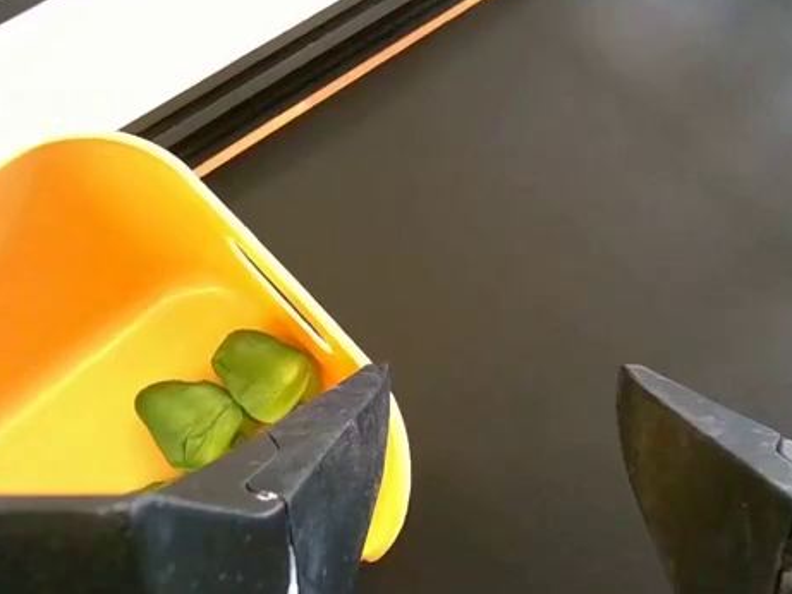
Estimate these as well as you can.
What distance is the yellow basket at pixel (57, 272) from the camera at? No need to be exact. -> That's 183 mm.
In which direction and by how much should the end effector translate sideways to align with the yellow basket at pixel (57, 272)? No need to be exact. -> Estimate: 143 mm to the left.
